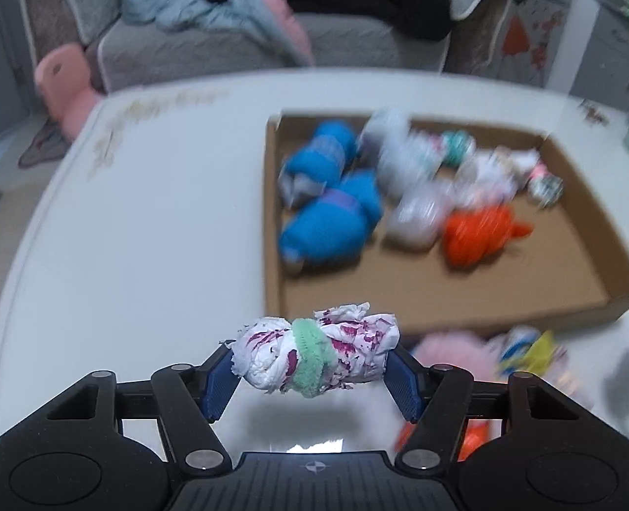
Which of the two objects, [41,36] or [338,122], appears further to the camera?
[41,36]

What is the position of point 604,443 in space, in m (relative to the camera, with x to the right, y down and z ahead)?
(0.061, 0.039, 0.051)

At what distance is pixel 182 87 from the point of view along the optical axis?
1.583 feet

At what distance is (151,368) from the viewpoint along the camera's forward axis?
0.765 feet

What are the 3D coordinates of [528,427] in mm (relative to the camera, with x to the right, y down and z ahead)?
(46, 37, 63)

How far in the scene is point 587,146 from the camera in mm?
448

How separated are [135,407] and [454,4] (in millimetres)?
1242

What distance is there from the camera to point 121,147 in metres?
0.390

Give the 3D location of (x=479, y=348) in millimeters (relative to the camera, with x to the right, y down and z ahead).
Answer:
(95, 53, 193)

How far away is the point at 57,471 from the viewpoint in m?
0.046

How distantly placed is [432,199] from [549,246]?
13.9cm

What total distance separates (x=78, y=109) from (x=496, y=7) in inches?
53.68

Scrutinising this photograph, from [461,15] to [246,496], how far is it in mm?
1227

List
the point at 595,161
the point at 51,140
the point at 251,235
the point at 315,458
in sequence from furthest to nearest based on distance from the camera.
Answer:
1. the point at 51,140
2. the point at 595,161
3. the point at 251,235
4. the point at 315,458

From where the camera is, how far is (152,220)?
0.318 m

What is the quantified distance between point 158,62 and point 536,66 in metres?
1.575

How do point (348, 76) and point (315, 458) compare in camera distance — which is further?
point (348, 76)

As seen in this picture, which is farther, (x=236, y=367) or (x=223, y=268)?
(x=223, y=268)

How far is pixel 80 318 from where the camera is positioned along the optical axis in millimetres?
252

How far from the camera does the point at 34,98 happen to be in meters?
1.341

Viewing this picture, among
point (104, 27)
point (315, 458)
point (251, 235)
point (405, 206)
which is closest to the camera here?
point (315, 458)

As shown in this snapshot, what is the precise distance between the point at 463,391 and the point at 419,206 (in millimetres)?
211

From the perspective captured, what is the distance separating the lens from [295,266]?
26.2 cm
